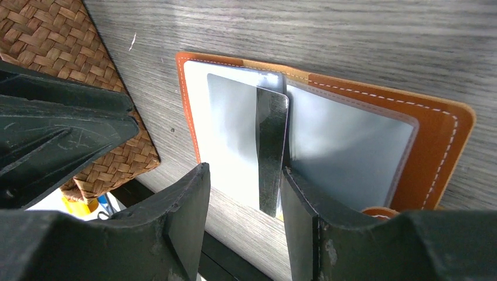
Looking through the camera, the card holder located at (377,137) is about 102 millimetres away.
The card holder located at (377,137) lies to the gripper's right.
